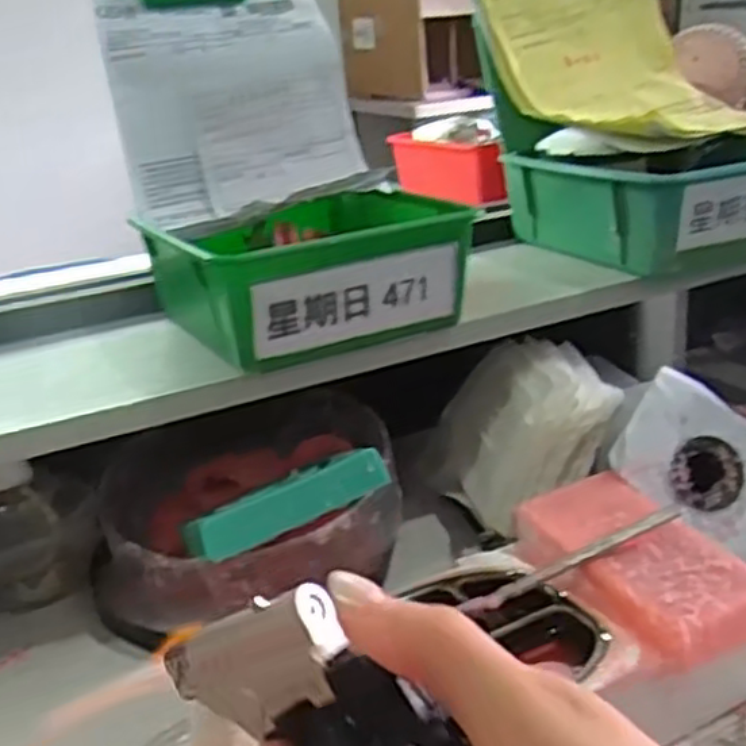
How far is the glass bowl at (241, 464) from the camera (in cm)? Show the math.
Edges: (92, 577), (401, 490)
Real size ≈ 19.9 cm
Size in pixels = √((401 - 92)² + (577 - 490)²) = 321 px
Focal length ≈ 890 px
Depth = focal length · real size / size in pixels = 890 · 19.9 / 321 = 55.2 cm
